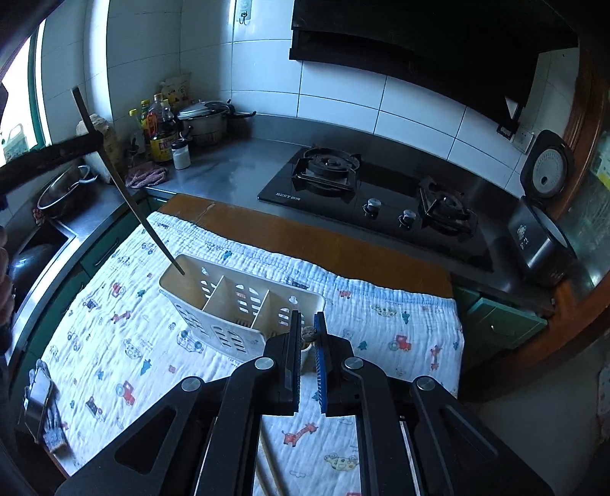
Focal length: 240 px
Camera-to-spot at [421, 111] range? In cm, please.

Somewhere near 68cm.

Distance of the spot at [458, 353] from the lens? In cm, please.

36cm or so.

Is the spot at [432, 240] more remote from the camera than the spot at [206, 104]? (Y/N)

N.

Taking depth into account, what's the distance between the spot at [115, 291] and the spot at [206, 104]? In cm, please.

approx 80cm

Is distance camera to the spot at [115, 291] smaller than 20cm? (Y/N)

N.

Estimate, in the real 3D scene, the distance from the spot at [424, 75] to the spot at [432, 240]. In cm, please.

I get 59cm.

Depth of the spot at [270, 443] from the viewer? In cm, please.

The spot at [270, 443] sits about 25cm away.

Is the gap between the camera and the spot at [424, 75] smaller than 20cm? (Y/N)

N.

